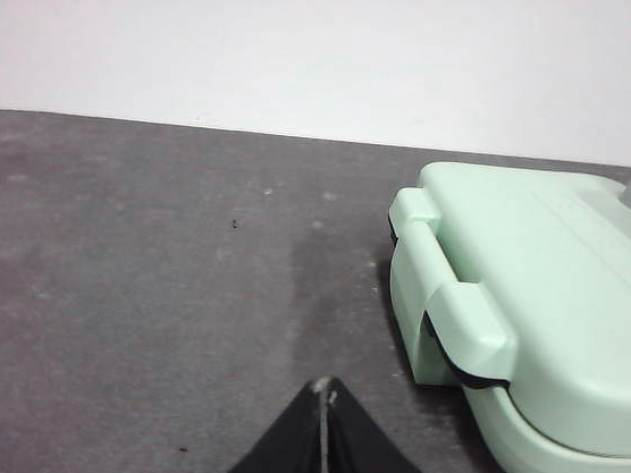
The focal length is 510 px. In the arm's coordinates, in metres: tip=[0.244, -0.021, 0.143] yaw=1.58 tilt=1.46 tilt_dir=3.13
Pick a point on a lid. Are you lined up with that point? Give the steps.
Lid: at (571, 306)
Going straight down, the gripper lands: below the image
Gap right in the image ~ 0.116 m
Gap up in the image ~ 0.107 m
Image right, in the arm's axes = (cos(yaw), sin(yaw)) = (cos(1.58), sin(1.58)) = (-0.009, 1.000)
Image up, in the arm's axes = (-sin(yaw), cos(yaw)) = (-1.000, -0.009)
Move = gap right * image right + gap up * image up = 0.116 * (-0.009, 1.000) + 0.107 * (-1.000, -0.009) = (-0.108, 0.115) m
Goal = tip + move = (0.244, -0.021) + (-0.108, 0.115) = (0.136, 0.094) m
Distance to move = sqrt((-0.108)**2 + 0.115**2) = 0.158 m
Lined up (within 0.02 m)? 0.158 >= 0.02, so no
